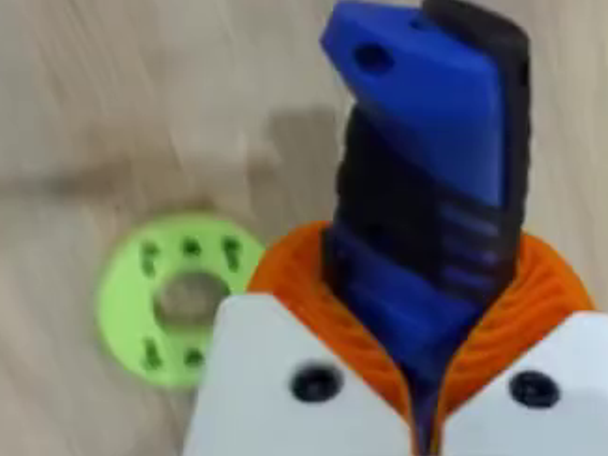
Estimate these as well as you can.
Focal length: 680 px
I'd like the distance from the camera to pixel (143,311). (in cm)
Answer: 36.3 centimetres
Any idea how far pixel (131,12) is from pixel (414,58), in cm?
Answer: 25.8 centimetres
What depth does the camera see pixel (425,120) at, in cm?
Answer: 14.6 centimetres
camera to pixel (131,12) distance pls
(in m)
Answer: 0.362 metres
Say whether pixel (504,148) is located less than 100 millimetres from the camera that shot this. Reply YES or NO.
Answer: NO
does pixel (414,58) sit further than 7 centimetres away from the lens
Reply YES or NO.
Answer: YES
